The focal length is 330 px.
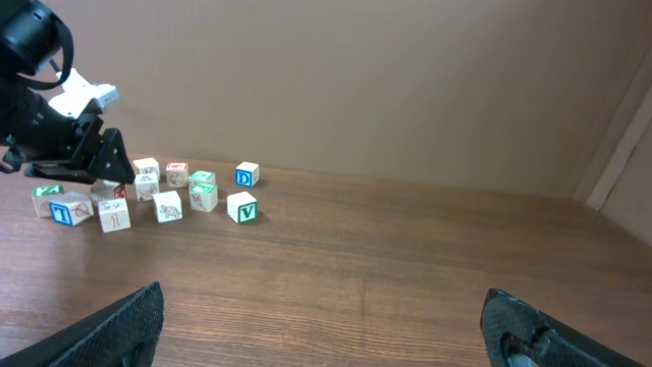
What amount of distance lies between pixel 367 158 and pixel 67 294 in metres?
0.475

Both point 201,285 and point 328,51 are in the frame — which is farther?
point 328,51

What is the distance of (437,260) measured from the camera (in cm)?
42.3

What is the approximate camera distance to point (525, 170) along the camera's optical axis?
24.78 inches

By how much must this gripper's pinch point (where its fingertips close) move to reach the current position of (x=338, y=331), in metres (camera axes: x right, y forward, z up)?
(0.015, 0.213, -0.105)

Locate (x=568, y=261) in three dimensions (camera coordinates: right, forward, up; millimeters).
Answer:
(344, 457, -111)

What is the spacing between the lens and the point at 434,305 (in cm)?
35.1

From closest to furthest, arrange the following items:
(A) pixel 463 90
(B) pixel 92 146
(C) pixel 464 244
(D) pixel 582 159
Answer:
(B) pixel 92 146 → (C) pixel 464 244 → (A) pixel 463 90 → (D) pixel 582 159

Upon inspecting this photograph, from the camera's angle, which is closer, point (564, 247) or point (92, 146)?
point (92, 146)

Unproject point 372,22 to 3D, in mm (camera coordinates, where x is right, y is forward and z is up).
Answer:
(78, 522, 252)

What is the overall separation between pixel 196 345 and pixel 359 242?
0.762 feet

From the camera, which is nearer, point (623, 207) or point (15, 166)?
point (15, 166)

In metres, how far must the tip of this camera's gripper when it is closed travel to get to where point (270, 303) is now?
0.254

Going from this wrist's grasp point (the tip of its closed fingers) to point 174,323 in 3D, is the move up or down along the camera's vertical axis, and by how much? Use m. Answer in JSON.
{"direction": "down", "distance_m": 0.092}

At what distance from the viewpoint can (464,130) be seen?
0.597 m

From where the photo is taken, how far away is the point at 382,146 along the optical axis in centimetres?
61.2

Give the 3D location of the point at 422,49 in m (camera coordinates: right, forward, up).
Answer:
(0.162, 0.538, 0.217)

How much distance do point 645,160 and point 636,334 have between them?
14.49 inches

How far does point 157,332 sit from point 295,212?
0.398 m

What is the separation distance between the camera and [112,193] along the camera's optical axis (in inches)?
17.11

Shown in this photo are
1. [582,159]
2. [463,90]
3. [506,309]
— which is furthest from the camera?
[582,159]

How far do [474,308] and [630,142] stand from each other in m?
0.494

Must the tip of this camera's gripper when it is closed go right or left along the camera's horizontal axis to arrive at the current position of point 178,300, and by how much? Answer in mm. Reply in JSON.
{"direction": "left", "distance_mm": 140}

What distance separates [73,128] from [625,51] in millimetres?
800

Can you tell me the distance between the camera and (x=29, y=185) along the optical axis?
47.6cm

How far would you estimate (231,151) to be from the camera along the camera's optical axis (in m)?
0.621

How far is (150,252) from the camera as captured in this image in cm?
37.6
